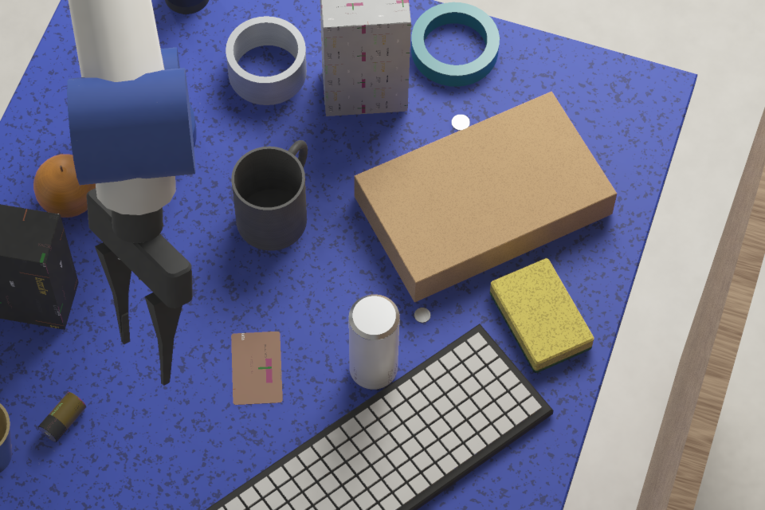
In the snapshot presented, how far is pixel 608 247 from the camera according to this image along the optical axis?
227.0 cm

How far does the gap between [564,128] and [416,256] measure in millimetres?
239

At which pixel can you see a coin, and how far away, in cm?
[460, 122], 234.4 cm

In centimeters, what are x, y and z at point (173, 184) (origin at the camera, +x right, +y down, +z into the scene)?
(-18.1, -6.1, 173.0)

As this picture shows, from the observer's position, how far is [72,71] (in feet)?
7.789

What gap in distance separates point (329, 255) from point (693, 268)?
1016 mm

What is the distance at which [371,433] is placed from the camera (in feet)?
7.028

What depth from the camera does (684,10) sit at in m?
3.345

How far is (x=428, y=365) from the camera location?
2184 millimetres

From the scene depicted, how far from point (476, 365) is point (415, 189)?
0.216m

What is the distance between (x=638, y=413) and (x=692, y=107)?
555 millimetres

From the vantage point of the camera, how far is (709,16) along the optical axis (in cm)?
334.1

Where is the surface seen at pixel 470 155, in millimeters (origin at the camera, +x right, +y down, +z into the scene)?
(100, -113, 2268)

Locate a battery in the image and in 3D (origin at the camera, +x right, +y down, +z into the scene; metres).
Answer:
[62, 417], at (-0.342, 0.174, 2.139)

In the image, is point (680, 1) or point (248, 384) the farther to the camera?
point (680, 1)

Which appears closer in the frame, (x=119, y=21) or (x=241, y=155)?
(x=119, y=21)

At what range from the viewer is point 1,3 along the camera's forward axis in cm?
333.9

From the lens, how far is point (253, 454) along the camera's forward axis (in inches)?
84.56
